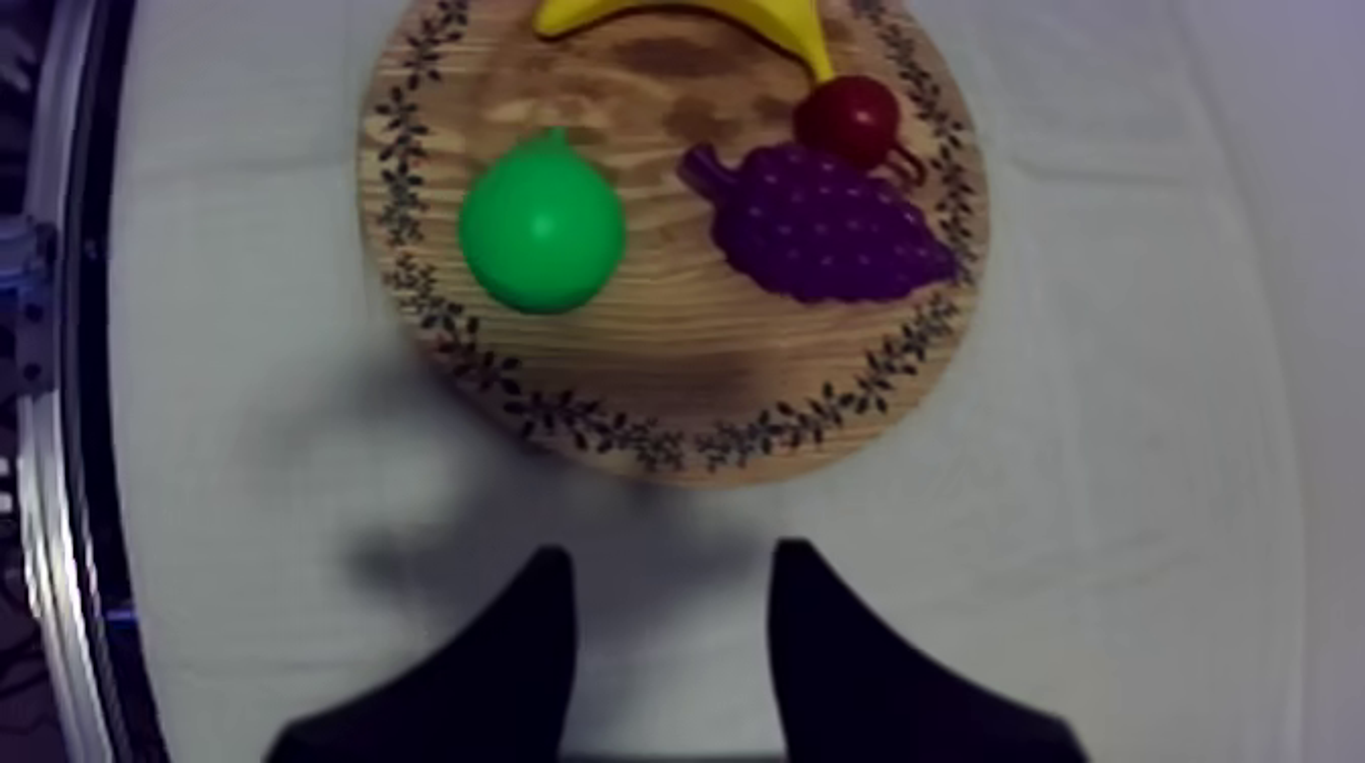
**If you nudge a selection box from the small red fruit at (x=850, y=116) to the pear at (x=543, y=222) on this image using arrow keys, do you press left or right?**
Left.

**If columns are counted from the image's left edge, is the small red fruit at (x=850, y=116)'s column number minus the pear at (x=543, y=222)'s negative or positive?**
Positive.

